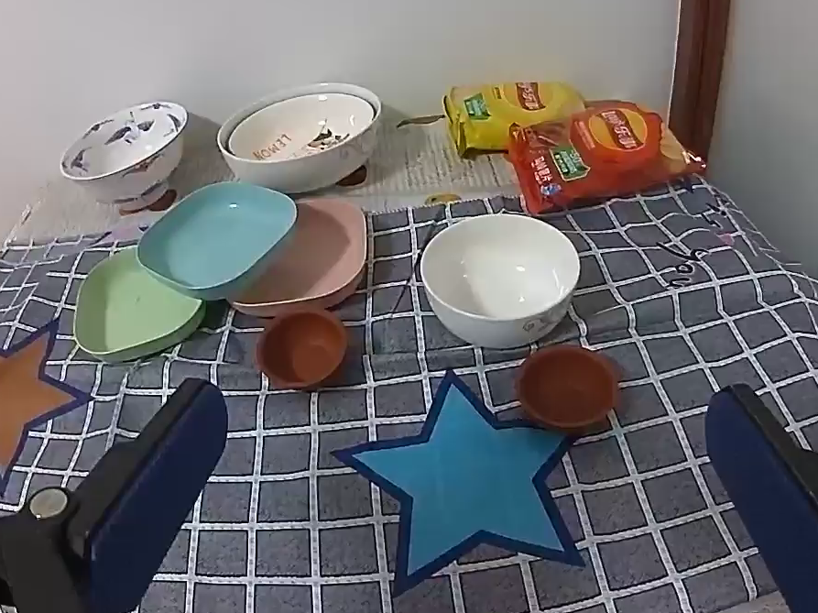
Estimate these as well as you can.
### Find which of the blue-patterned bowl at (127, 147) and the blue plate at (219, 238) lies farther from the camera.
the blue-patterned bowl

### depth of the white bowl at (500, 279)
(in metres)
0.47 m

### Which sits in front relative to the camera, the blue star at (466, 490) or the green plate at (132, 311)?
the blue star

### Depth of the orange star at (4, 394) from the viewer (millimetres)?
374 mm

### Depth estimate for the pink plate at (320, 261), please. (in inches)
21 in

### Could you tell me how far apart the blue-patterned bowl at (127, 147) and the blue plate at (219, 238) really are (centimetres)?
30 cm

